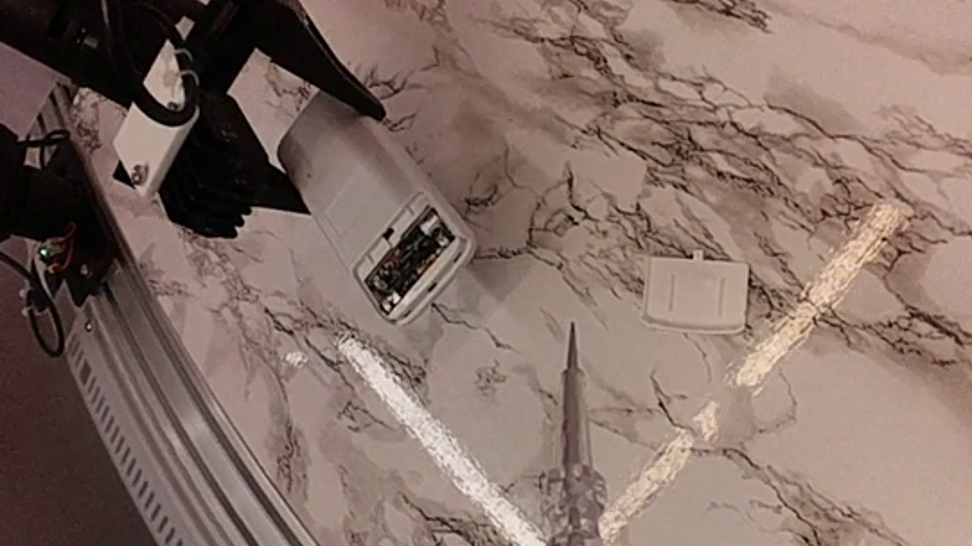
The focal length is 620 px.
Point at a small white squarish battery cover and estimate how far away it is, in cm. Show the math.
Pixel: (696, 293)
Opposite edges: (645, 287), (747, 296)
Span in pixels = √((747 - 645)² + (296 - 287)²) = 102 px
Actual span ≈ 4.9 cm
Depth = focal length · actual span / span in pixels = 620 · 4.9 / 102 = 29.8 cm
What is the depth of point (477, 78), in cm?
33.5
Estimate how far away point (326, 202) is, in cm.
27.1
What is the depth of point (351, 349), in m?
0.336
